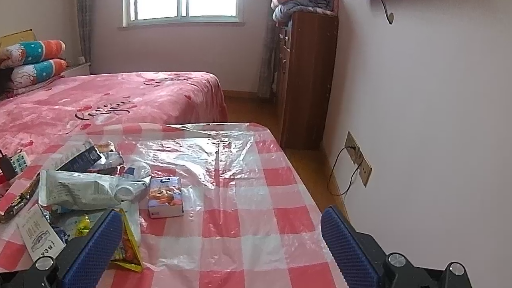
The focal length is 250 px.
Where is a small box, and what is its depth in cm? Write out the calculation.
Location: (165, 197)
Edges: (147, 198), (181, 195)
Span in pixels = √((181 - 147)² + (198 - 195)²) = 34 px
Real span ≈ 5.3 cm
Depth = focal length · real span / span in pixels = 250 · 5.3 / 34 = 39.0 cm
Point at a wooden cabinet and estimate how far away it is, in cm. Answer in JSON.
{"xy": [306, 77], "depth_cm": 150.4}
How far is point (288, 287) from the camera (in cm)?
24.5
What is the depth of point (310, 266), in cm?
27.1
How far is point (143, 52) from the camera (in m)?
2.681
